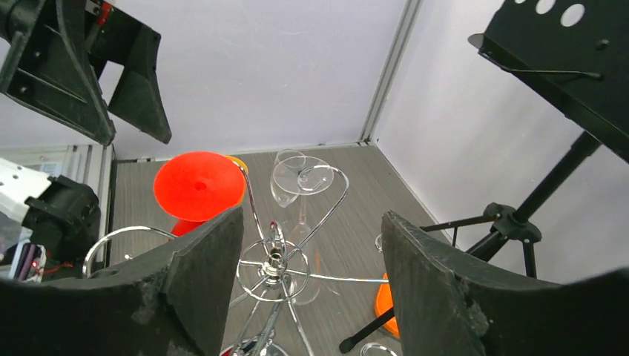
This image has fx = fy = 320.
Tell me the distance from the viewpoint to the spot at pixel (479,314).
0.060 m
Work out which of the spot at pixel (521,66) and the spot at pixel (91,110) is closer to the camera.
the spot at pixel (91,110)
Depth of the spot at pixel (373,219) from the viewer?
0.778 m
